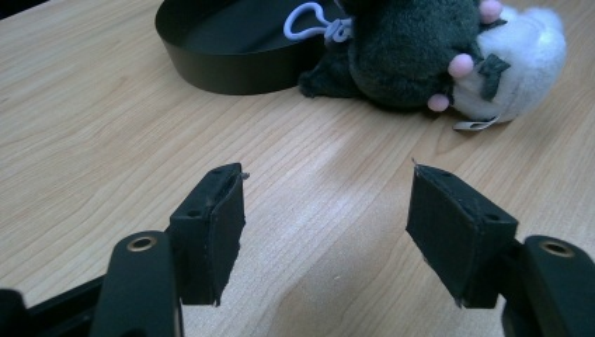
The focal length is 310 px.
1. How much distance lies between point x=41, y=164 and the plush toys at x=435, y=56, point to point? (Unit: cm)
23.6 centimetres.
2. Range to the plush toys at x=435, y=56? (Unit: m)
0.139 metres.
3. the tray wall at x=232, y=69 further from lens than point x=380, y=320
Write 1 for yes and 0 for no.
1
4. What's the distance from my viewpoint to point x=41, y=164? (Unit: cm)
19.0 centimetres.
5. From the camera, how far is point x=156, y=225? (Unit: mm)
154 millimetres.
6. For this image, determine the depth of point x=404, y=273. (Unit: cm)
12.6 centimetres.
